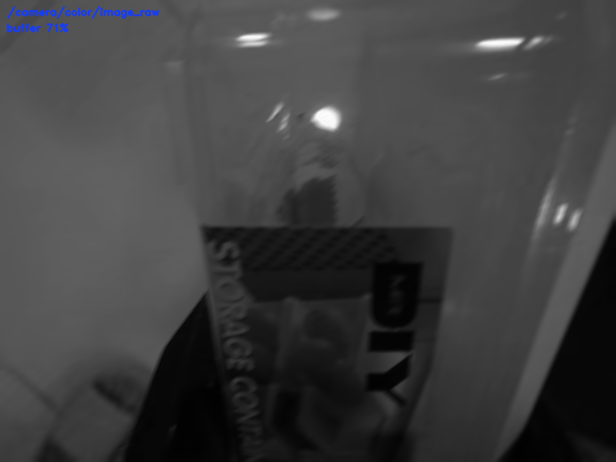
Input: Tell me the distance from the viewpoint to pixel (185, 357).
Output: 6.7 centimetres
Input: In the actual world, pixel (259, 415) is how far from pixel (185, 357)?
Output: 1.6 centimetres
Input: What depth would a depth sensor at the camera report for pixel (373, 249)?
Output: 6.1 centimetres
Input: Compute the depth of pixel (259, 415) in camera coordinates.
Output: 6.4 centimetres
